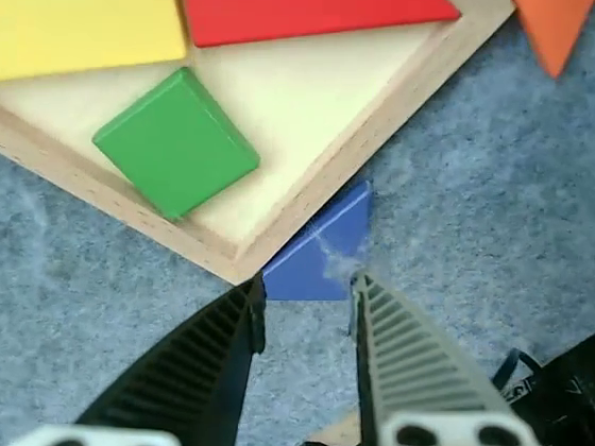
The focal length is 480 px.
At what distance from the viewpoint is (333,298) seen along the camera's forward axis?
0.174 metres

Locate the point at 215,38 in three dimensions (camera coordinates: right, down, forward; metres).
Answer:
(-0.021, -0.048, 0.124)

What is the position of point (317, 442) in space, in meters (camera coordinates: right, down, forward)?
(0.010, 0.112, 0.246)

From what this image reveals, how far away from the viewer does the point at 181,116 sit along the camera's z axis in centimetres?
13.4

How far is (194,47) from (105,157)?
45 mm

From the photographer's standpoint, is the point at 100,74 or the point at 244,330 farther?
the point at 100,74

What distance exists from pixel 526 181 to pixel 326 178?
0.224 ft

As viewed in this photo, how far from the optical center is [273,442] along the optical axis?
0.238 meters

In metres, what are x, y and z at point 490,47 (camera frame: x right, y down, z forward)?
(0.054, -0.050, 0.136)

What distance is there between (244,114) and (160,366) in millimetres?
79

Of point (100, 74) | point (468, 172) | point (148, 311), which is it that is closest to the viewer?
point (100, 74)

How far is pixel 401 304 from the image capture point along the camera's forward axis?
0.111 meters

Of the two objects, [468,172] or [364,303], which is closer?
[364,303]

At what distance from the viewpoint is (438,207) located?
0.542 ft

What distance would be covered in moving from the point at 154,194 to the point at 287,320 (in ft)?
0.253

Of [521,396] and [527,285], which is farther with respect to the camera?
[521,396]

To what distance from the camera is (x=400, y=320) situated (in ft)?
0.344

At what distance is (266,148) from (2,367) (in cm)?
15.2

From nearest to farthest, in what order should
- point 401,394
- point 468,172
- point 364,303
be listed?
point 401,394 → point 364,303 → point 468,172

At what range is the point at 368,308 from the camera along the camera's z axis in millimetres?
109

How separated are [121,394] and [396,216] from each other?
110 mm

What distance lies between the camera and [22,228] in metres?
0.163

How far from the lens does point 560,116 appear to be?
149mm
